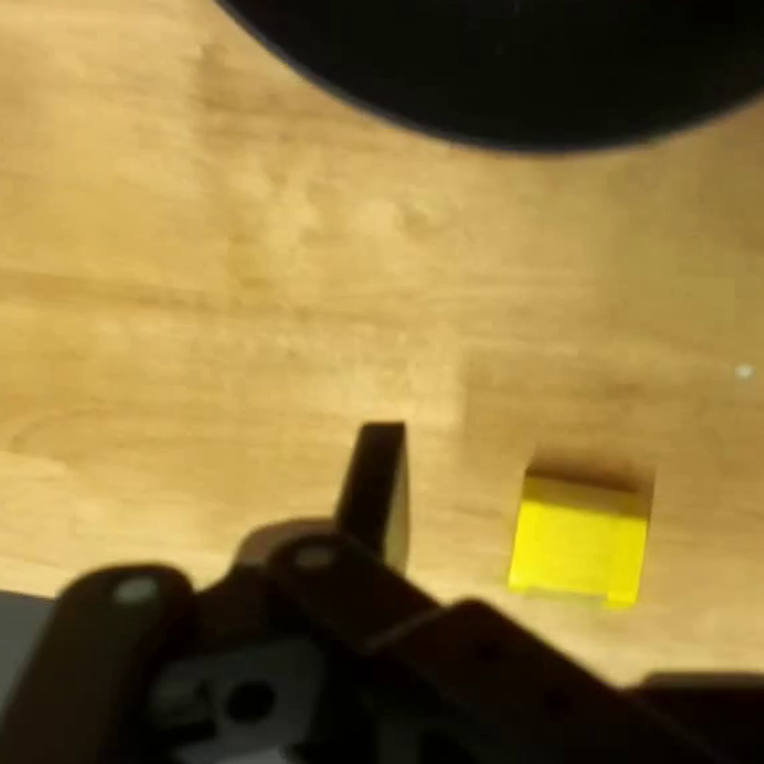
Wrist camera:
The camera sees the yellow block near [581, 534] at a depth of 30 centimeters.
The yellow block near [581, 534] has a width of 4 centimeters.
